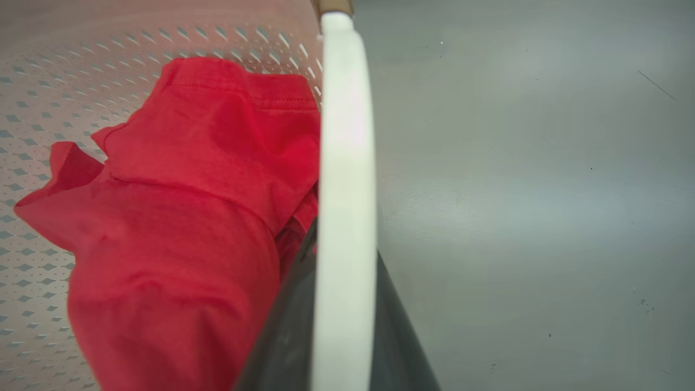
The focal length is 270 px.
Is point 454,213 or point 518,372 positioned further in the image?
point 454,213

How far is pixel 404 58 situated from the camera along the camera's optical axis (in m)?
0.357

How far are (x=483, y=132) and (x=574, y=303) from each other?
0.722 feet

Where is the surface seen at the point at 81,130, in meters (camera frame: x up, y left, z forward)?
(0.069, 0.210, 0.203)

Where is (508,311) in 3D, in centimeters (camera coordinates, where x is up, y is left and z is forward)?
(-10.4, -17.5, 28.9)

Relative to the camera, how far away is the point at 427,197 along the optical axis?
0.339 meters

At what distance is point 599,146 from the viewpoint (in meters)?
0.306

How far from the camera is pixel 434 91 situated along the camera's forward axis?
1.140ft

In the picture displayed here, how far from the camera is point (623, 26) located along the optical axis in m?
0.305

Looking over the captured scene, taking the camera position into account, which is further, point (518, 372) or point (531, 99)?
point (531, 99)

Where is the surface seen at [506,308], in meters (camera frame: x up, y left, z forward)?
(-0.100, -0.174, 0.291)

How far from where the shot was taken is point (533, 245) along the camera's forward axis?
1.008ft

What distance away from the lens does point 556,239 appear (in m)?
0.304

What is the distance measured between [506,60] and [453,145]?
12.7 centimetres

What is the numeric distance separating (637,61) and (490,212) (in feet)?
0.840

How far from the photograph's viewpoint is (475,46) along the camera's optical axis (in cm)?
33.9

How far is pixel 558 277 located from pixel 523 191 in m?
0.105

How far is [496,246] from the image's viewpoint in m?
0.312

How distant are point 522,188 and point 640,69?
0.204 meters

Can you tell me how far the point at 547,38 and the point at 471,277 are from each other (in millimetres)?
312
